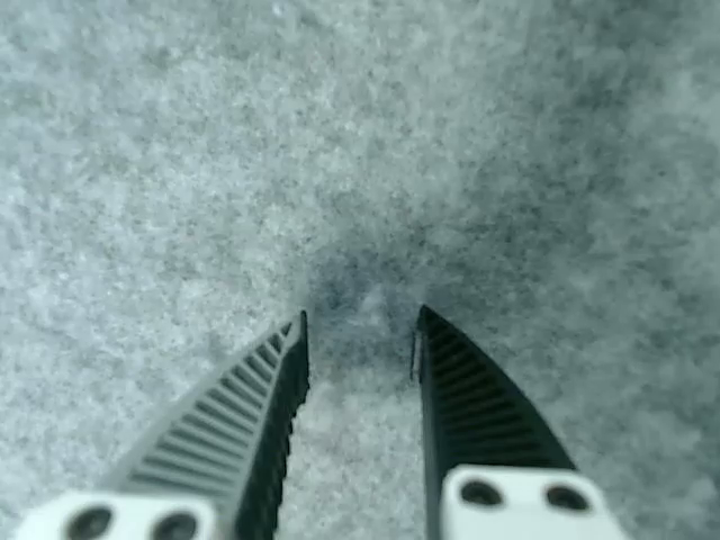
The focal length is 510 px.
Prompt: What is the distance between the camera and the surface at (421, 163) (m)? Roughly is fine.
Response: 0.12 meters

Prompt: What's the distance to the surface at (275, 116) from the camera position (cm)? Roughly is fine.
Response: 12 centimeters

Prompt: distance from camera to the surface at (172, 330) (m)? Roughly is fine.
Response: 0.13 meters

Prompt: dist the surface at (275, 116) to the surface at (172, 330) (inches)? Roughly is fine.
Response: 2 inches

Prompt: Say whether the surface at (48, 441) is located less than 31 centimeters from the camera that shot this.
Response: yep

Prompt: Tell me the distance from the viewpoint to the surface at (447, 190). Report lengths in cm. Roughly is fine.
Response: 12 centimeters

